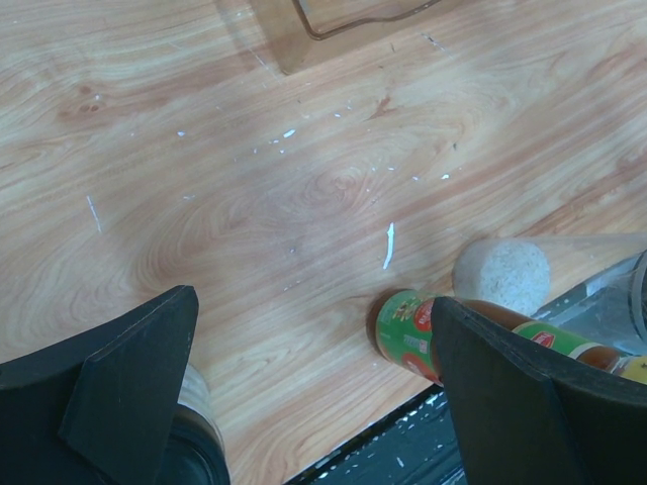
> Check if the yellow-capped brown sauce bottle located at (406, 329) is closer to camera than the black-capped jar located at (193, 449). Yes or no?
no
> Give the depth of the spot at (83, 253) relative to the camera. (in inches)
9.9 in
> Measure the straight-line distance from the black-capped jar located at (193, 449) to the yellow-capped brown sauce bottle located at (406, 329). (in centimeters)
13.9 cm
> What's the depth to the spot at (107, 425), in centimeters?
8.7 cm
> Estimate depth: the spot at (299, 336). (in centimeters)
29.6 cm
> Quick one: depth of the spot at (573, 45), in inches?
15.1 in
